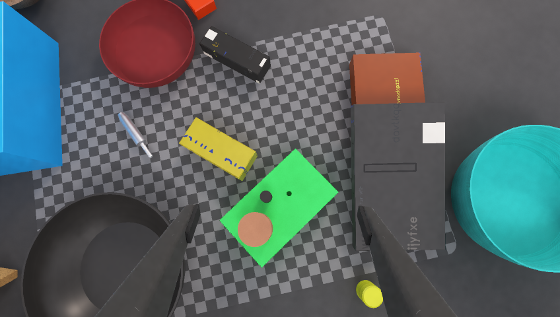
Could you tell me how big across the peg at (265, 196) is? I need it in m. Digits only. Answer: 0.01
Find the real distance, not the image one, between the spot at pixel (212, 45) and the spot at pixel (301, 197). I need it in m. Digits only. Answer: 0.17
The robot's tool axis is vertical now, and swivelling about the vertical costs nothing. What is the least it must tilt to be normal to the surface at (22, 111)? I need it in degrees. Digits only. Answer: 90
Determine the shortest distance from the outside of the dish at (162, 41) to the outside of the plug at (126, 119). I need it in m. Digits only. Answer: 0.03
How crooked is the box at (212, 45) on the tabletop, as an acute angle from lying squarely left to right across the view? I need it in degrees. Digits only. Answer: 30
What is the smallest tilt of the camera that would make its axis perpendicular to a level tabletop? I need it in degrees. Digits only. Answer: 11
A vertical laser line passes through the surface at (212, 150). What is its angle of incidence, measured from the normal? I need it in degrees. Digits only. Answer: 0
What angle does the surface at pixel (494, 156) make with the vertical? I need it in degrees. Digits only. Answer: 90
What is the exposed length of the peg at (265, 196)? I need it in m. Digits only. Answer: 0.01
